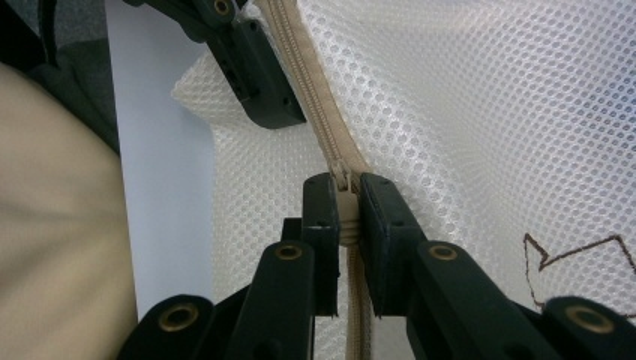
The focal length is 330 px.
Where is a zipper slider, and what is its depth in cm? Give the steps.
Position in the image: (341, 171)
Edges: (341, 159), (351, 245)
Span in pixels = √((351 - 341)² + (245 - 159)²) = 87 px
Real span ≈ 2.5 cm
Depth = focal length × real span / span in pixels = 330 × 2.5 / 87 = 9.5 cm
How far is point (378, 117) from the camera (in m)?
0.095
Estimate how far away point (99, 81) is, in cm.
24.3
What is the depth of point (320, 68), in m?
0.094
